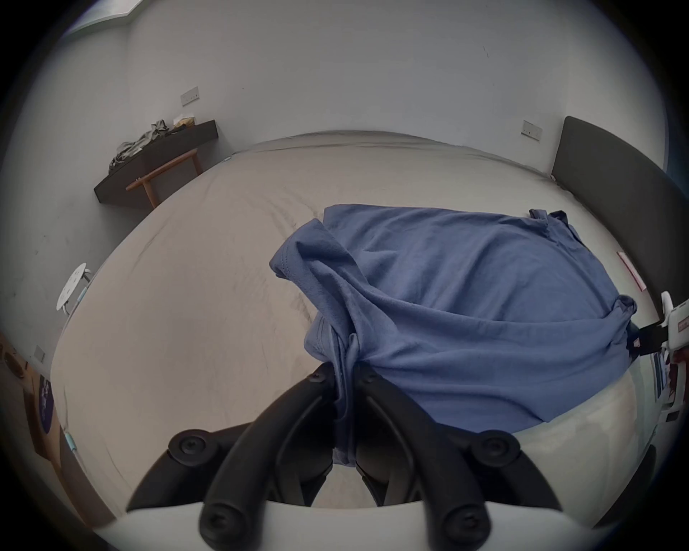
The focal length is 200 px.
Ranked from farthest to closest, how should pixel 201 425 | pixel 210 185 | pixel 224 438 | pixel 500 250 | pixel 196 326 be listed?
pixel 210 185, pixel 500 250, pixel 196 326, pixel 201 425, pixel 224 438

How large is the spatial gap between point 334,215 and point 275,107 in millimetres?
1113

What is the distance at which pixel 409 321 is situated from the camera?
16.8 cm

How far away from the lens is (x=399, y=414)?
62 millimetres

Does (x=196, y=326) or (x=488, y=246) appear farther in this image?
(x=488, y=246)

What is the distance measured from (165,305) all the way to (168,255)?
13.7 cm

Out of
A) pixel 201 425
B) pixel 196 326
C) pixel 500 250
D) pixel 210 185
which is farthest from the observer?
pixel 210 185

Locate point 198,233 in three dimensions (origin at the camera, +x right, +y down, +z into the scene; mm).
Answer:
(-292, -86, 333)

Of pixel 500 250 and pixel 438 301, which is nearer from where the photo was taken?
pixel 438 301

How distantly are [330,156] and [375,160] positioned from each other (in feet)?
0.52

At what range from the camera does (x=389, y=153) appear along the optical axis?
25.47 inches

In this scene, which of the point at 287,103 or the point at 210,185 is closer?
the point at 210,185

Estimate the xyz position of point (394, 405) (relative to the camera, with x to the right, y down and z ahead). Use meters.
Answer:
(0.020, 0.051, 0.068)

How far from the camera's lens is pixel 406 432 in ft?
0.17

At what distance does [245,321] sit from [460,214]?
35.3 centimetres

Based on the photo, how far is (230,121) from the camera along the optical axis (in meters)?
0.91

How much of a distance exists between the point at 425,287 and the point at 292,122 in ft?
4.02

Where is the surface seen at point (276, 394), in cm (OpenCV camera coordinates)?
(-5.9, 10.2, 15.2)

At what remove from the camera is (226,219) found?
0.36 meters

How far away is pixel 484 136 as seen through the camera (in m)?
0.82

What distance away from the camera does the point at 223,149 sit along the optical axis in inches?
41.73

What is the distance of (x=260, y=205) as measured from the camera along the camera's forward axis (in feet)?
1.26

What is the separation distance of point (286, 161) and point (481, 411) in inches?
30.37
